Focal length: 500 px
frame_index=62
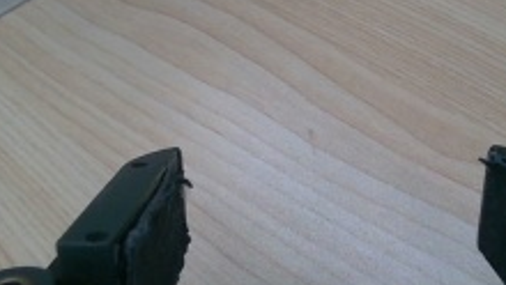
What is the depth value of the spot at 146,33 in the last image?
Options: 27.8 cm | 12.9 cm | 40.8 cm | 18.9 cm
18.9 cm
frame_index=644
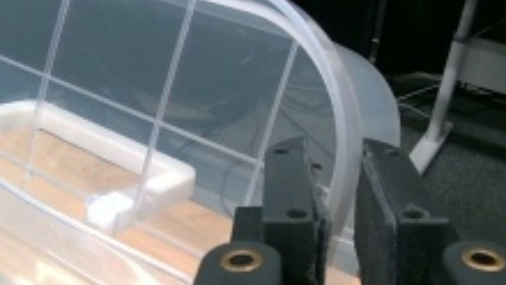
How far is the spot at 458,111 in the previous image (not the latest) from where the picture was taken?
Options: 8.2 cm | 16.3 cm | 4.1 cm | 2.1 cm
16.3 cm
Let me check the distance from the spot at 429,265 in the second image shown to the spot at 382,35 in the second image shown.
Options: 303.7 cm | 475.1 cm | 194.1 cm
194.1 cm
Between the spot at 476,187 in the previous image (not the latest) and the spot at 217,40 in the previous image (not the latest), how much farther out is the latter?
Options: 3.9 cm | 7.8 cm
3.9 cm
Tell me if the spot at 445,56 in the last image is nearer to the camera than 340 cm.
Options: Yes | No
Yes
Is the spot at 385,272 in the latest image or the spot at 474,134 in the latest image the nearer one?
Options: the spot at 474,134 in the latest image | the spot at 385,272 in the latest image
the spot at 385,272 in the latest image
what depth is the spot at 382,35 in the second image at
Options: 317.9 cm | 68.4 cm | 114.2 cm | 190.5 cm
190.5 cm
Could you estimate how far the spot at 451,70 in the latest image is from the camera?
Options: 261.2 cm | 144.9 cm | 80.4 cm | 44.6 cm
144.9 cm
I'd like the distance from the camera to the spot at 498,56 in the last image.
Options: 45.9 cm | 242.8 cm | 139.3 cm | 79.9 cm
139.3 cm
